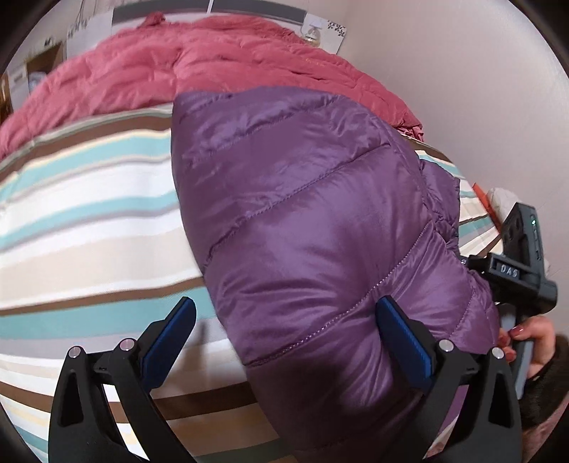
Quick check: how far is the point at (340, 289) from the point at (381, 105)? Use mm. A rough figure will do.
829
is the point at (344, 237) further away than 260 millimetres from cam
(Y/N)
N
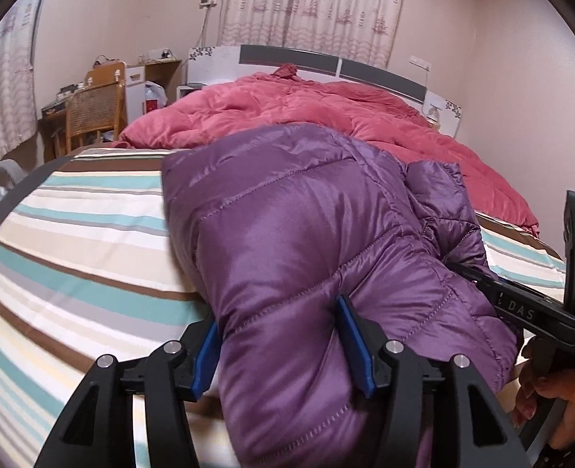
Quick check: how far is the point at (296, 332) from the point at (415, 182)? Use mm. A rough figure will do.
178
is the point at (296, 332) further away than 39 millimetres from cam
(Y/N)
Y
